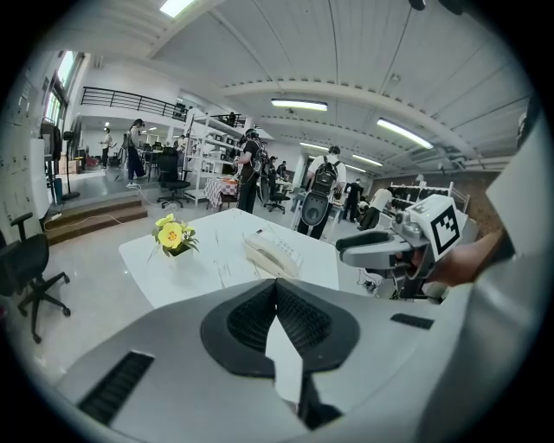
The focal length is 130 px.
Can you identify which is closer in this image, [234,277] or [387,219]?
[234,277]

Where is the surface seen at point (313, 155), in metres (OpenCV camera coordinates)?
(1.519, -2.504, 4.799)

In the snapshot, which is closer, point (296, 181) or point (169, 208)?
point (169, 208)

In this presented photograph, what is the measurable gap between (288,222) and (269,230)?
91.47 inches

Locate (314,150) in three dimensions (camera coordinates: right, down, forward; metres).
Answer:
(1.527, -2.665, 4.663)

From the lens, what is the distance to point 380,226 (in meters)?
2.70

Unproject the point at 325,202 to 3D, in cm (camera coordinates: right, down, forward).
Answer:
(64.0, -19.3, 159.4)

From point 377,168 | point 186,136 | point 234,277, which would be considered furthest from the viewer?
point 377,168

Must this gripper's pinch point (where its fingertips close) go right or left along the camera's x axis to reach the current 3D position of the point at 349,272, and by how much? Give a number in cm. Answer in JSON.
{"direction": "right", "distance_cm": 109.2}

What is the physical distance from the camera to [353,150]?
14.477ft

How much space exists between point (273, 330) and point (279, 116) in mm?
5002

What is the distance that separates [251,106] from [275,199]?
3023mm

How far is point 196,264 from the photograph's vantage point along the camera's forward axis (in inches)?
14.10

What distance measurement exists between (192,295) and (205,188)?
2.52 metres

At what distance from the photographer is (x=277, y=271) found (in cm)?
40.6

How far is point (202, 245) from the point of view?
1.479 feet

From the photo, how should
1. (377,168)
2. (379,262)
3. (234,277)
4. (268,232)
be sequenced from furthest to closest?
1. (377,168)
2. (268,232)
3. (234,277)
4. (379,262)

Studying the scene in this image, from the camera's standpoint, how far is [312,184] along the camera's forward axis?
64.74 inches

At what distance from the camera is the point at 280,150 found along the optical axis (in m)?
4.82

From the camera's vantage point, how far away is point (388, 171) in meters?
4.23

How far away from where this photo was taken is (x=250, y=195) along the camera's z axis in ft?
6.91

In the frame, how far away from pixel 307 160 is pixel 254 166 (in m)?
3.84

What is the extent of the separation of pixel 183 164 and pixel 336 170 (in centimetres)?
311.6

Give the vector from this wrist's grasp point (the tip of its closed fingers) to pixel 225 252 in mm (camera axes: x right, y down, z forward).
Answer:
(-192, 73, 345)

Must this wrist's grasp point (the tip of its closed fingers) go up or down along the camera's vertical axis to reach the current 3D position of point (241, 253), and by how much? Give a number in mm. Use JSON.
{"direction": "down", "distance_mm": 80}

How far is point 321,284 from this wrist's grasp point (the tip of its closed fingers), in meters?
0.38

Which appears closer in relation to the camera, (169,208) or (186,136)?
(169,208)
